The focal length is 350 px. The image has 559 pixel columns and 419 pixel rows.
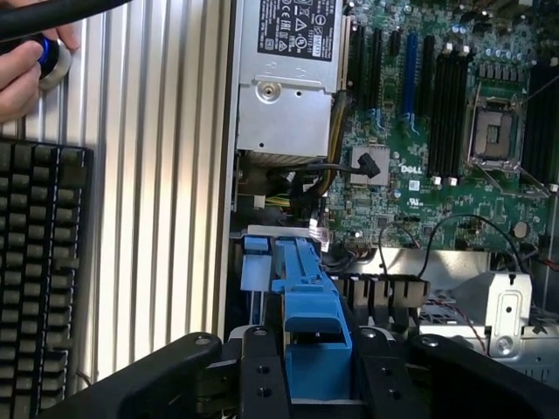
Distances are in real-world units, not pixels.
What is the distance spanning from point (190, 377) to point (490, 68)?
1.547 feet

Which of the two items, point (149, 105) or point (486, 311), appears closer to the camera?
point (486, 311)

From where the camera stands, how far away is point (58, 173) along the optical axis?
0.347m

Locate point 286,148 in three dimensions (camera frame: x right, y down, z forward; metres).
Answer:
(0.005, -0.044, 0.234)

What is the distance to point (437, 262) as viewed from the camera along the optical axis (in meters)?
0.431

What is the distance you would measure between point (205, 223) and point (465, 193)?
0.316 m

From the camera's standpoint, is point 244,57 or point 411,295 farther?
point 411,295

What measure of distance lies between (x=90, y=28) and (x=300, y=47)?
27.3 centimetres

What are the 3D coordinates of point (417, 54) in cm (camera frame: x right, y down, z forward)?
(16.0, -18.4, 39.4)

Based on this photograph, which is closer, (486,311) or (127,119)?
(486,311)

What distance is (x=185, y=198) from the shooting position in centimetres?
39.5

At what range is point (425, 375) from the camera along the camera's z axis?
9.9 centimetres

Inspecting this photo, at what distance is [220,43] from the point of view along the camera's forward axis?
0.387 metres

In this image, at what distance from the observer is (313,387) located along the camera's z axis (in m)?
0.106

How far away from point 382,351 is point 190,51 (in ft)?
1.254

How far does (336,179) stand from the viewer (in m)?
0.394

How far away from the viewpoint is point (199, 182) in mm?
396

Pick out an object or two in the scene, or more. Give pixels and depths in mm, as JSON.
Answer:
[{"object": "keyboard", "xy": [44, 279], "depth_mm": 349}, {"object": "power supply", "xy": [288, 78], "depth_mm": 229}]
